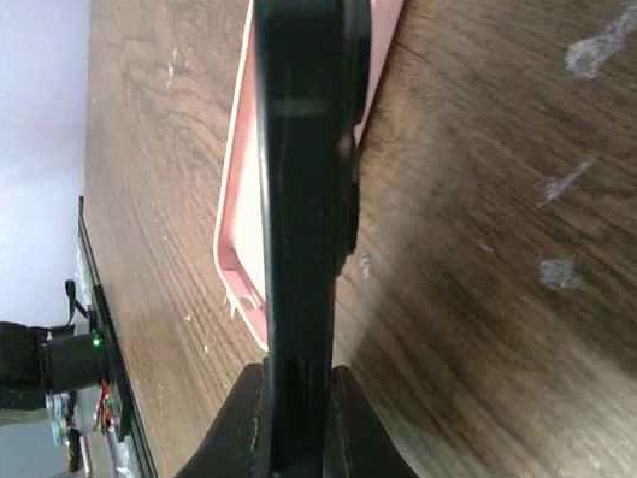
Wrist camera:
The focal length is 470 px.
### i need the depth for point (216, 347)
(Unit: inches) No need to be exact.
I'd say 11 inches.

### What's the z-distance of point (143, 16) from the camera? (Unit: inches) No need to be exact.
14 inches, roughly.

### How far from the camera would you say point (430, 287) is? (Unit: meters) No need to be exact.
Its depth is about 0.13 meters.

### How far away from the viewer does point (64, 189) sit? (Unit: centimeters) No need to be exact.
Around 73 centimeters.

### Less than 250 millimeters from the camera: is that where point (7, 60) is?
No.

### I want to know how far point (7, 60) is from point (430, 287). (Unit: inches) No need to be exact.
That's roughly 27 inches.

